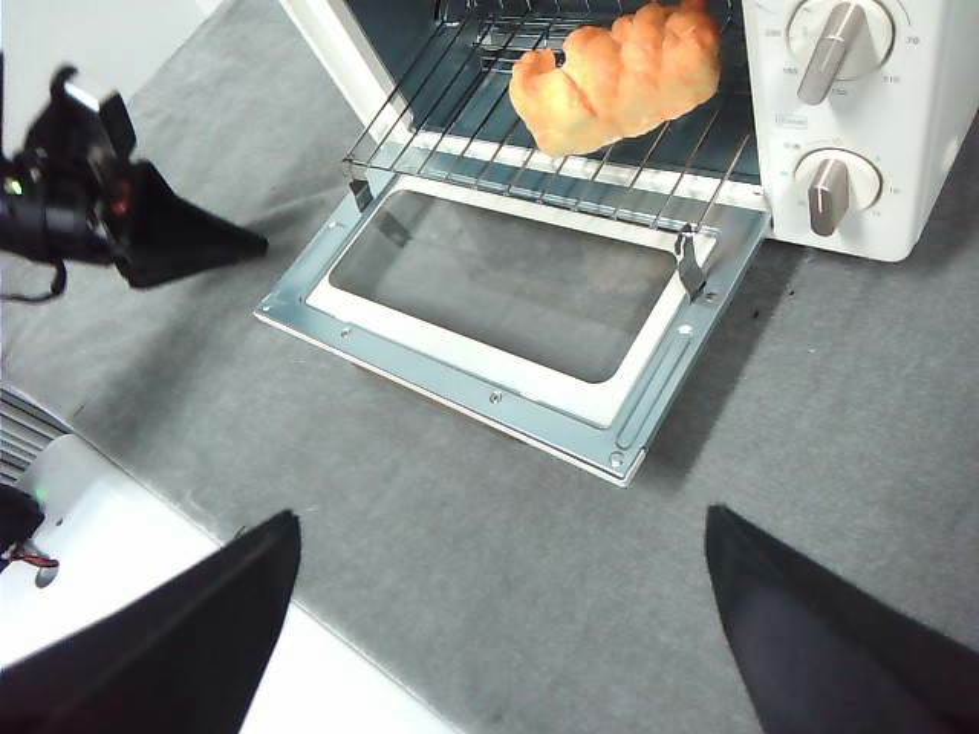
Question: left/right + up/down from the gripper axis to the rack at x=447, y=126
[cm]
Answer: 4 cm left; 5 cm up

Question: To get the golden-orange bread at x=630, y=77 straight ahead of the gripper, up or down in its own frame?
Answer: up

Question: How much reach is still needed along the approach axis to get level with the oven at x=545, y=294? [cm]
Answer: 32 cm

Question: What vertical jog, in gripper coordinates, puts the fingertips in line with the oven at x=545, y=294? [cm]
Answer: 4 cm down

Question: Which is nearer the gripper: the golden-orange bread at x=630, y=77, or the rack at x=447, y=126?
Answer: the golden-orange bread

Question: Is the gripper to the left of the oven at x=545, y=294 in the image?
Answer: yes

